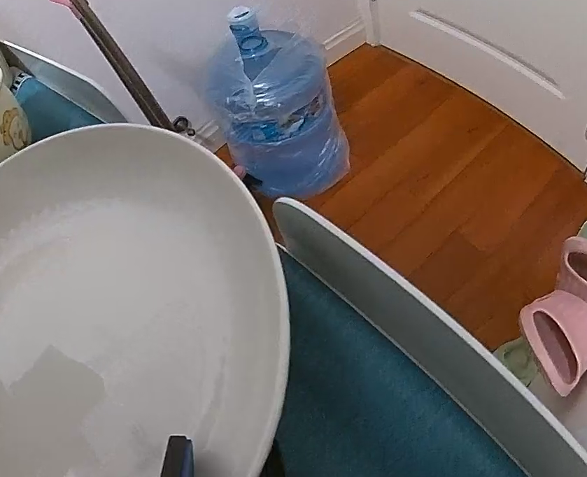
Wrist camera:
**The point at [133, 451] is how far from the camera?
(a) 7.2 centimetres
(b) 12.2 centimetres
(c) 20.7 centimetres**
(b) 12.2 centimetres

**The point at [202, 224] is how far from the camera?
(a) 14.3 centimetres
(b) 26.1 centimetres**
(a) 14.3 centimetres

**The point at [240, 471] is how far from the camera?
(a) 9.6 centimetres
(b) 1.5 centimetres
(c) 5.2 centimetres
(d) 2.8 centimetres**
(a) 9.6 centimetres

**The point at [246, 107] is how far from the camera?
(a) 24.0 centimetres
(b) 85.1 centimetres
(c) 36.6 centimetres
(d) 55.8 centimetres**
(b) 85.1 centimetres

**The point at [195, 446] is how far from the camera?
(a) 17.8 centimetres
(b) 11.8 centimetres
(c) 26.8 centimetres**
(b) 11.8 centimetres

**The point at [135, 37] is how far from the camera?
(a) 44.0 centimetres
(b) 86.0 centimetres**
(b) 86.0 centimetres

